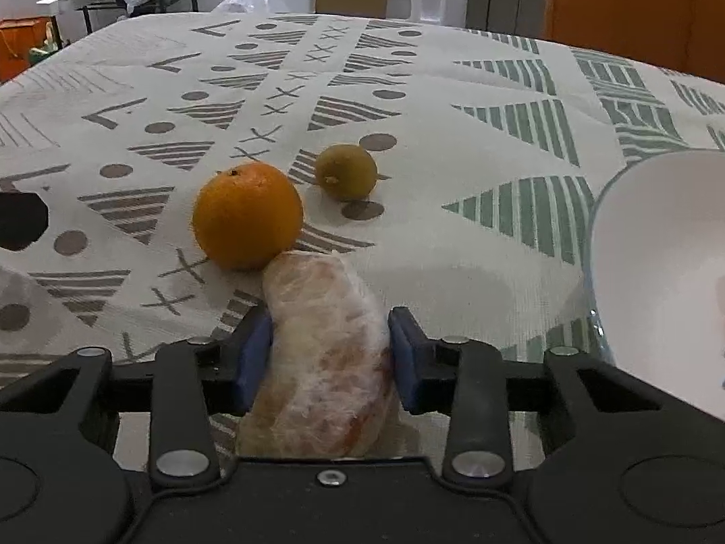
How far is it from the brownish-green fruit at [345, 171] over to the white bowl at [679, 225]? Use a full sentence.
The distance of the brownish-green fruit at [345, 171] from the white bowl at [679, 225] is about 15.1 cm.
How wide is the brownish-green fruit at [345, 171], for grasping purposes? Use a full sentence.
Edge to edge, the brownish-green fruit at [345, 171] spans 2.8 cm.
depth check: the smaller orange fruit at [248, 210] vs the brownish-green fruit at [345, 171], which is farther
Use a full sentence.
Of the smaller orange fruit at [248, 210] and the brownish-green fruit at [345, 171], the camera is farther from the brownish-green fruit.
